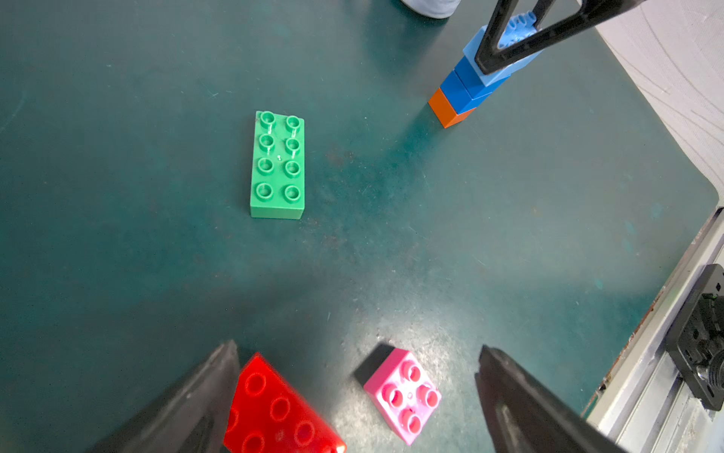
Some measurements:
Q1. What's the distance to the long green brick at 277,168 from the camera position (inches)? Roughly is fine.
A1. The long green brick at 277,168 sits about 6 in away.

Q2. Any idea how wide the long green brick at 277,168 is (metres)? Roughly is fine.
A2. 0.03 m wide.

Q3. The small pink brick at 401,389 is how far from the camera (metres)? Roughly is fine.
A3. 0.14 m or so.

